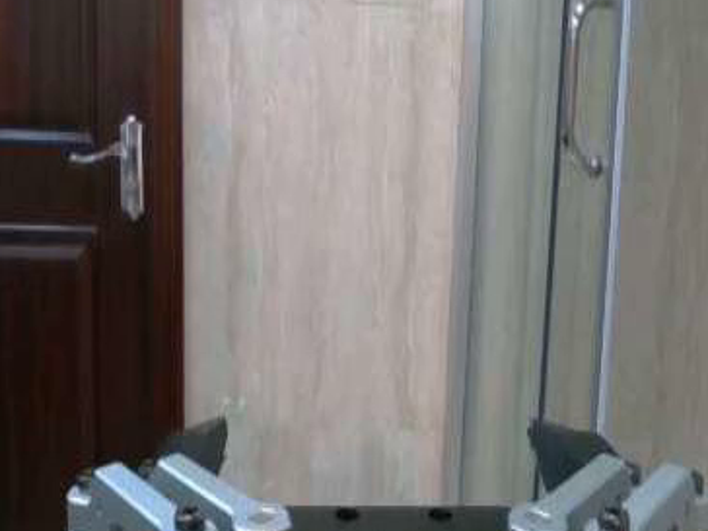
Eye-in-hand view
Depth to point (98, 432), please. Approximately 4.3 feet.
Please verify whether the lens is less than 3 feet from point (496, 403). no
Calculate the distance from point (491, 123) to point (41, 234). 2.9 feet
